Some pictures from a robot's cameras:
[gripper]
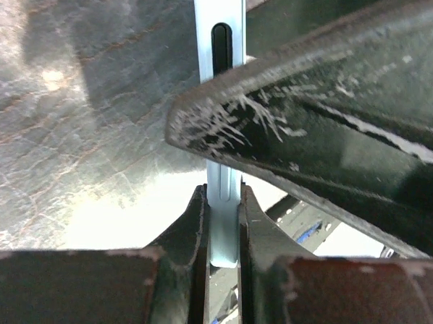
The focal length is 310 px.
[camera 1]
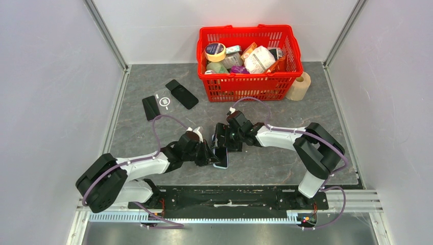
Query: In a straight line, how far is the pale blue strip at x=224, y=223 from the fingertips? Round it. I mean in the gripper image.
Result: approx. 2 in
